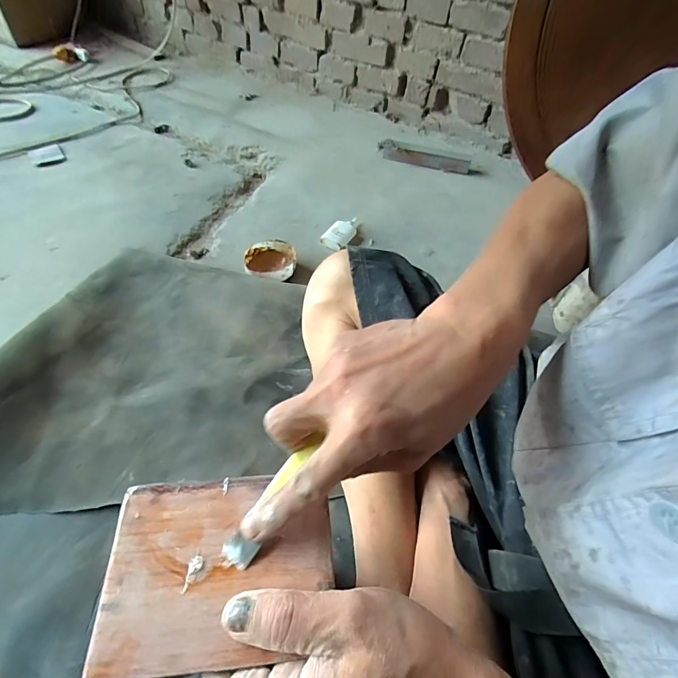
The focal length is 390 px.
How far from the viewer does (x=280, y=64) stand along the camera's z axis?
127.9 cm

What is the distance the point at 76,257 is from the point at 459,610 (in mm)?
853

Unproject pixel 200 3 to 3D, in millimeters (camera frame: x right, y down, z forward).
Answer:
(-468, -1137, 1319)

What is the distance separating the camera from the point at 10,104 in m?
1.08

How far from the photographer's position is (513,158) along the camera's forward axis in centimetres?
98.9

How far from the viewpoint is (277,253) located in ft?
2.51

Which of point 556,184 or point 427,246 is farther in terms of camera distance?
point 427,246

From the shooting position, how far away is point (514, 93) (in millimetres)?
797

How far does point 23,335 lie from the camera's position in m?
0.56

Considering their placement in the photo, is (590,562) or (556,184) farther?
(556,184)

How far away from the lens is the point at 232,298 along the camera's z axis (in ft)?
2.13

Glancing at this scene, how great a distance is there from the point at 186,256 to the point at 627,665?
0.80m

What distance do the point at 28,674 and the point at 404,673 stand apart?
1.337 ft

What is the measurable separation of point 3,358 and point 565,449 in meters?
0.67

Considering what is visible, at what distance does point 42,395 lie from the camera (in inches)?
20.93

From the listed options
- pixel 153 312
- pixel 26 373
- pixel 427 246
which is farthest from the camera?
pixel 427 246

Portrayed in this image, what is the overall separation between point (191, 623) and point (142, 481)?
1.096 feet

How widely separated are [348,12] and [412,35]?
227 mm

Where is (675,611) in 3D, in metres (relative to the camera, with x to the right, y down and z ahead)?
(0.145, 0.117, 0.168)

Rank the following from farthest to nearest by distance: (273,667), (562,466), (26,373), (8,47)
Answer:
(8,47)
(26,373)
(562,466)
(273,667)

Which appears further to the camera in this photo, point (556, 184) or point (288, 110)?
point (288, 110)

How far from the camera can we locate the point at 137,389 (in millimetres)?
560

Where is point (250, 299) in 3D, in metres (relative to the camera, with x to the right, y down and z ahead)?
(-0.148, -0.067, 0.654)
